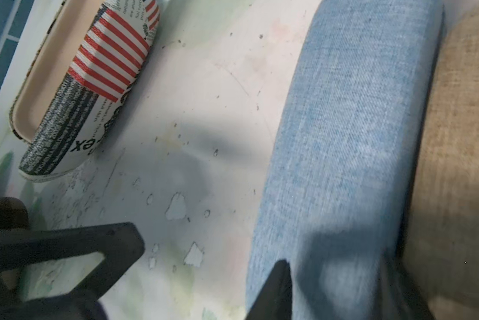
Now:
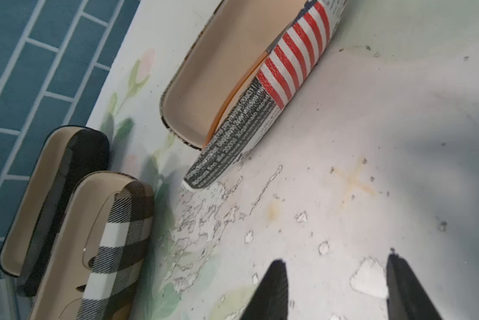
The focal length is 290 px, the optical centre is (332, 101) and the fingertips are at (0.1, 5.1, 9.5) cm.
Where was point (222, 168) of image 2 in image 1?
[57, 154]
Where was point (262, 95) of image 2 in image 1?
[75, 86]
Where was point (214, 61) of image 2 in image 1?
[57, 73]
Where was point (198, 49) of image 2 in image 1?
[39, 65]
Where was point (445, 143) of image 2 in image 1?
[219, 96]
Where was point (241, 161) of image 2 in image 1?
[91, 154]
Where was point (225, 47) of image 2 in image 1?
[65, 61]
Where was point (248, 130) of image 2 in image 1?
[72, 117]
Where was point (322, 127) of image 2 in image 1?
[150, 109]
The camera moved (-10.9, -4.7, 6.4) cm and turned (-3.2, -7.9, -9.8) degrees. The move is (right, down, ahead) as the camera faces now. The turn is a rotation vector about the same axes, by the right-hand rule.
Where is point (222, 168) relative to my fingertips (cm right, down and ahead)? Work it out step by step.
In image 1: (57, 154)
Lens distortion: small
Without the rotation = (57, 154) rotated by (3.2, 7.9, 9.8) degrees = (122, 94)
Shift in x = 122 − 222 = -100 px
Pixels from centre = 122 − 332 = -210 px
Depth = (focal length × move right − pixels from centre × move ahead) ÷ shift = (290 × (-10.9) − (-210) × 6.4) ÷ (-100) = (-3161 − (-1344)) ÷ (-100) = -1817 ÷ (-100) = 18.2 cm
Right of the camera ≈ -6.9 cm
Down from the camera ≈ 3.9 cm
Offset = (right, down, depth) − fingertips = (-6.9, 3.9, 18.2) − (0.1, 5.1, 9.5) = (-7.0, -1.2, 8.7) cm
Would closing now pinch that exact spot? no
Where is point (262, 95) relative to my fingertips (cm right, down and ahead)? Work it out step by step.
In image 1: (75, 86)
Lens distortion: small
Without the rotation = (75, 86) rotated by (3.2, 7.9, 9.8) degrees = (144, 36)
Shift in x = 144 − 262 = -118 px
Pixels from centre = 144 − 332 = -188 px
Depth = (focal length × move right − pixels from centre × move ahead) ÷ shift = (290 × (-10.9) − (-188) × 6.4) ÷ (-118) = (-3161 − (-1203.2)) ÷ (-118) = -1957.8 ÷ (-118) = 16.6 cm
Right of the camera = (x − centre x) × depth ÷ focal length = (262 − 332) × 16.6 ÷ 290 = -4.0 cm
Down from the camera = (y − centre y) × depth ÷ focal length = (95 − 101) × 16.6 ÷ 290 = -0.3 cm
Offset = (right, down, depth) − fingertips = (-4.0, -0.3, 16.6) − (0.1, 5.1, 9.5) = (-4.1, -5.4, 7.1) cm
Would closing now pinch that exact spot? no
